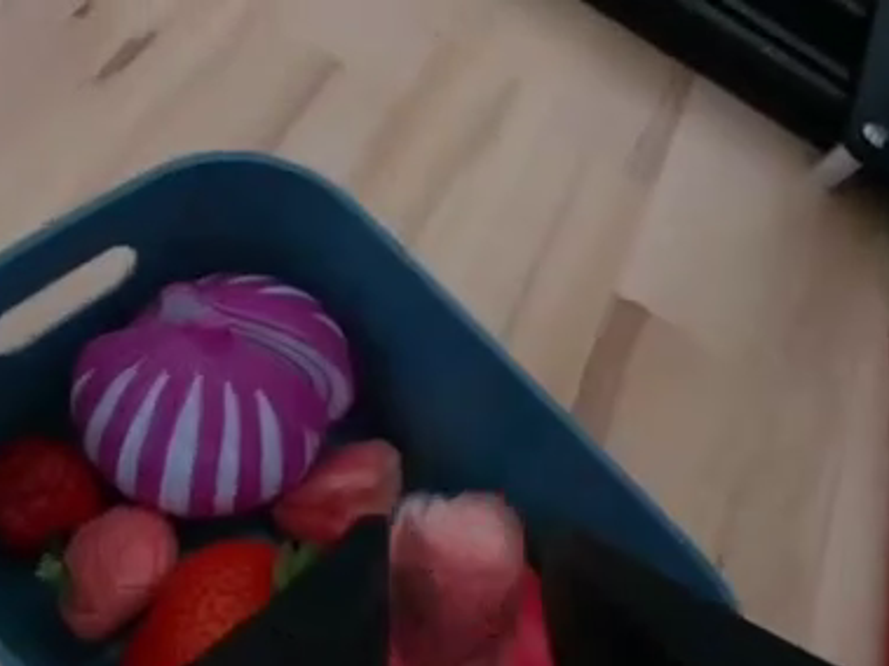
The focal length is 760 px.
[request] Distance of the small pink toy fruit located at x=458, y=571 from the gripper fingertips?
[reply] around 0.009 meters
